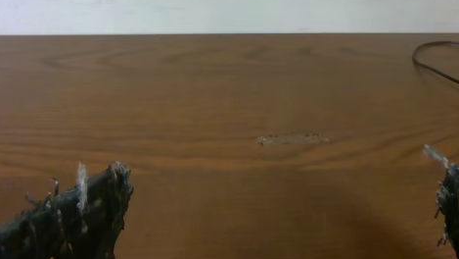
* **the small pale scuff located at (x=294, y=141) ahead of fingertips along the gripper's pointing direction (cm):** 22.8
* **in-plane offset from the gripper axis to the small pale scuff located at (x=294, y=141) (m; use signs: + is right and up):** (0.019, -0.137)
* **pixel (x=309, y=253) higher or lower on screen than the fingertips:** lower
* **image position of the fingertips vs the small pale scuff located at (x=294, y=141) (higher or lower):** lower
